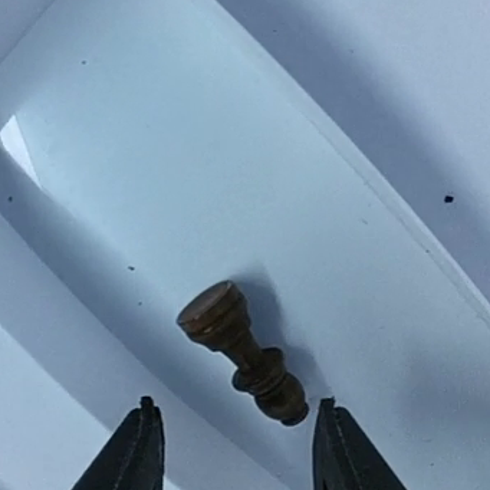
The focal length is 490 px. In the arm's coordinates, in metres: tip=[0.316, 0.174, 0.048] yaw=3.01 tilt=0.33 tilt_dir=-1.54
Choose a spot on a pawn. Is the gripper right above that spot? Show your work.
Pawn: at (213, 319)
Spot straight below the gripper: (244, 376)
Offset right in the picture ≈ -0.007 m
Offset up in the picture ≈ 0.015 m
Picture right, in the arm's axes = (cos(yaw), sin(yaw)) = (cos(3.01), sin(3.01)) = (-0.991, 0.131)
Picture up, in the arm's axes = (-sin(yaw), cos(yaw)) = (-0.131, -0.991)
Move = offset right · picture right + offset up · picture up = -0.007 · (-0.991, 0.131) + 0.015 · (-0.131, -0.991) = (0.005, -0.016) m
Goal = tip + move = (0.316, 0.174) + (0.005, -0.016) = (0.321, 0.158) m
Length of the move = √(0.005² + (-0.016)²) = 0.017 m
Lined up (within 0.02 m)? 0.017 < 0.02, so yes
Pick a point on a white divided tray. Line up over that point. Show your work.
White divided tray: at (229, 56)
Spot straight below the gripper: (244, 376)
Offset right in the picture ≈ -0.003 m
Offset up in the picture ≈ 0.078 m
Picture right, in the arm's axes = (cos(yaw), sin(yaw)) = (cos(3.01), sin(3.01)) = (-0.991, 0.131)
Picture up, in the arm's axes = (-sin(yaw), cos(yaw)) = (-0.131, -0.991)
Move = offset right · picture right + offset up · picture up = -0.003 · (-0.991, 0.131) + 0.078 · (-0.131, -0.991) = (-0.007, -0.078) m
Goal = tip + move = (0.316, 0.174) + (-0.007, -0.078) = (0.309, 0.096) m
Length of the move = √((-0.007)² + (-0.078)²) = 0.078 m
Lined up before moving (within 0.02 m)? 0.078 ≥ 0.02, so no
